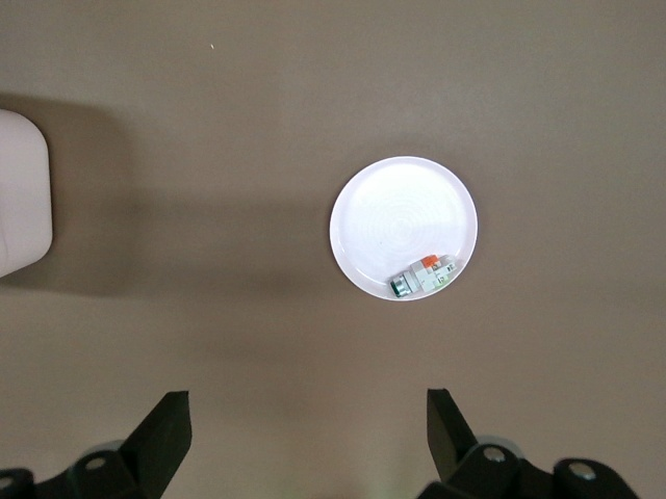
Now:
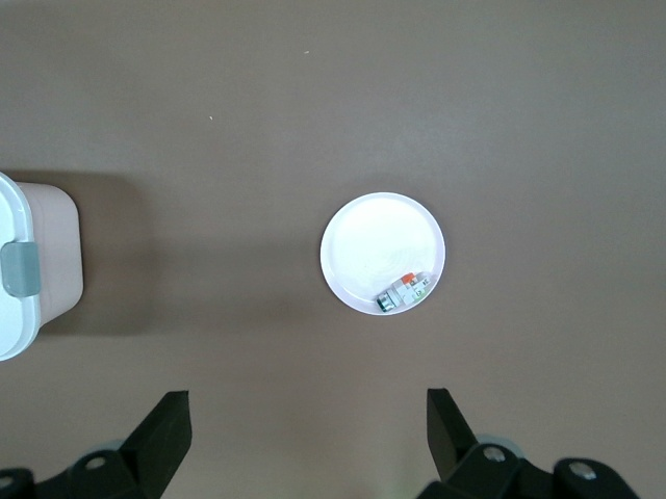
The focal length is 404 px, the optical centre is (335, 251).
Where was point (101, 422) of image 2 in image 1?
[70, 388]
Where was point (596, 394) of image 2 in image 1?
[625, 409]
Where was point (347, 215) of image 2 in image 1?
[366, 180]
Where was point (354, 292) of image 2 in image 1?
[365, 272]
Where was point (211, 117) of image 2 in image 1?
[213, 46]
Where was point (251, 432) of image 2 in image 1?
[235, 414]
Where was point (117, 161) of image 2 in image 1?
[96, 91]
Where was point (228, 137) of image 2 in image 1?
[232, 73]
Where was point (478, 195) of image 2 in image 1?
[523, 171]
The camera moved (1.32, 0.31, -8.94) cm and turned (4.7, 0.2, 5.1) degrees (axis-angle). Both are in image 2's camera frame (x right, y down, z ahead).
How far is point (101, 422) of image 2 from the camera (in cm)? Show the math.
In image 1: (70, 388)
Lens distortion: small
Without the rotation = (70, 388) rotated by (-4.7, -0.2, -5.1) degrees = (74, 451)
Parallax in y = 451 - 422 = 29 px
Pixels from centre = 451 - 251 = 200 px
Depth = (focal length × move down - pixels from centre × move ahead) / parallax = (404 × 0.31 - 200 × (-8.94)) / 29 = (125.24 - (-1788)) / 29 = 1913.24 / 29 = 66.0 cm
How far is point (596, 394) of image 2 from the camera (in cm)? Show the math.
In image 1: (625, 409)
Lens distortion: small
Without the rotation = (625, 409) rotated by (-4.7, -0.2, -5.1) degrees = (647, 420)
Parallax in x = 647 - 596 = 51 px
Pixels from centre = 647 - 335 = 312 px
Depth = (focal length × move right - pixels from centre × move ahead) / parallax = (404 × 1.32 - 312 × (-8.94)) / 51 = (533.28 - (-2789.28)) / 51 = 3322.56 / 51 = 65.1 cm
